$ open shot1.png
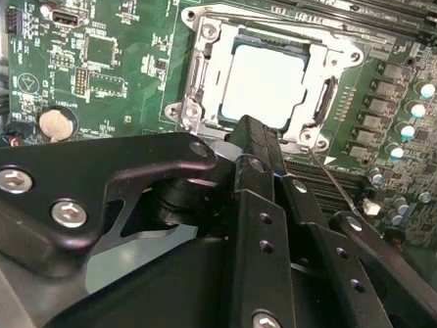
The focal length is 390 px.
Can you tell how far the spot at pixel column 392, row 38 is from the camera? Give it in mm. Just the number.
213
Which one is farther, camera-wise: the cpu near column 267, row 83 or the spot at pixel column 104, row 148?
cpu near column 267, row 83
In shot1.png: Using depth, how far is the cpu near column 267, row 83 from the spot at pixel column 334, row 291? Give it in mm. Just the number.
156
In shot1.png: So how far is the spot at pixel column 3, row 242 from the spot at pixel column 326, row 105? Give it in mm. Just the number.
194
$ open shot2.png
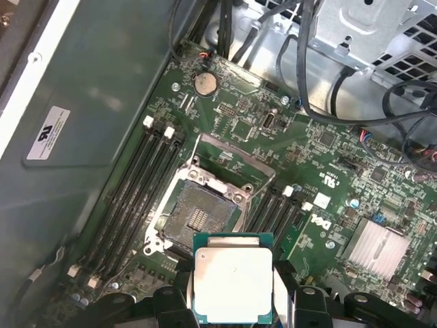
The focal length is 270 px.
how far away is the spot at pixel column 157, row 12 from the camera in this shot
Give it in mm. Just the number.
186
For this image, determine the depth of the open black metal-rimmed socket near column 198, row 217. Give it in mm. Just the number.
249
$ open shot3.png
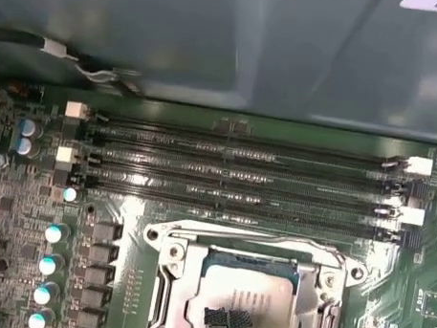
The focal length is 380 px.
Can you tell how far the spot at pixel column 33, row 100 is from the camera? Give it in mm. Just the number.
188
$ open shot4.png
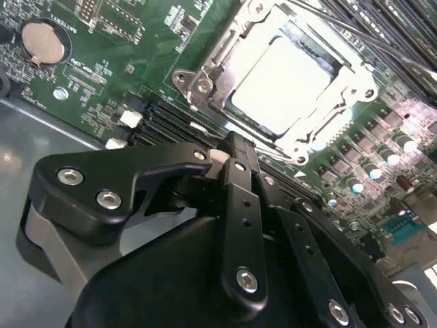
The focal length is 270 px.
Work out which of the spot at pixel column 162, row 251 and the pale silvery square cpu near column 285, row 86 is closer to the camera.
spot at pixel column 162, row 251
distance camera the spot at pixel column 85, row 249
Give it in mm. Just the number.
67
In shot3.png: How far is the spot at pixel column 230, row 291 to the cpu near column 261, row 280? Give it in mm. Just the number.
14
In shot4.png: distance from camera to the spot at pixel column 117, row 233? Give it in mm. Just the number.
70
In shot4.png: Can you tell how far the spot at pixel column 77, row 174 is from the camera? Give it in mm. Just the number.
73
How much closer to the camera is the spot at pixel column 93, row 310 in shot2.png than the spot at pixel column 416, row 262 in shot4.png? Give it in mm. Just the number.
106
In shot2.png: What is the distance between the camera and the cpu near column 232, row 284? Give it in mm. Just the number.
144
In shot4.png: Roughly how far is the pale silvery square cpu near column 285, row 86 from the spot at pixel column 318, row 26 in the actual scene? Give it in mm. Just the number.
33
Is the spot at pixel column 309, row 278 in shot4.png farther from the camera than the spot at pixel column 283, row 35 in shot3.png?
No.
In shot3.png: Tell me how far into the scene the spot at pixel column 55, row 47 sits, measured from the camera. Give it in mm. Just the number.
142
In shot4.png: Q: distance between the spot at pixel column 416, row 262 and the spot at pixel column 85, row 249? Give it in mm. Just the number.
233
